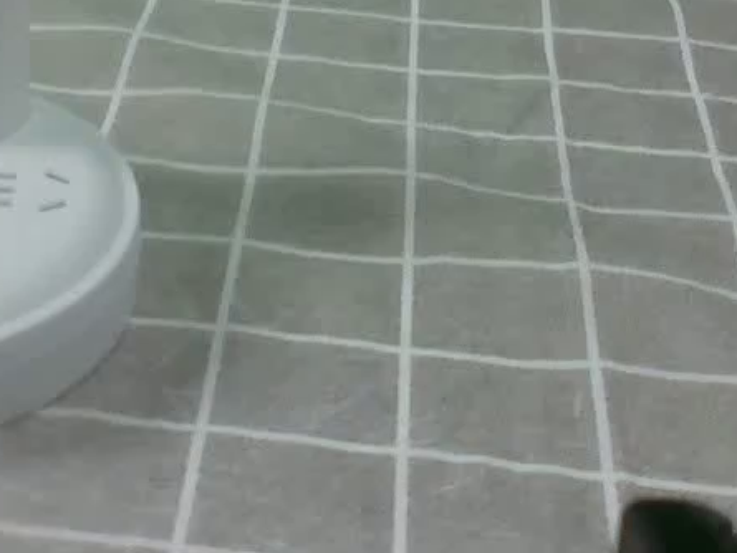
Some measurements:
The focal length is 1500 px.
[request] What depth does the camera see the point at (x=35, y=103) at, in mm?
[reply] 413 mm.
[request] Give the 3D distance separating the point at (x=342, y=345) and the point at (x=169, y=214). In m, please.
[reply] 0.07 m.
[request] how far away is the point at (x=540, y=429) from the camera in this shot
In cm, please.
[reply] 37 cm.
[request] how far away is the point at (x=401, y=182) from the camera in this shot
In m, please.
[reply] 0.45 m.
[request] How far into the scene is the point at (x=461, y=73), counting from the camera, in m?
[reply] 0.51 m.
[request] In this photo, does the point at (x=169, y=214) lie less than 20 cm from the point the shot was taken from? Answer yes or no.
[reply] No.
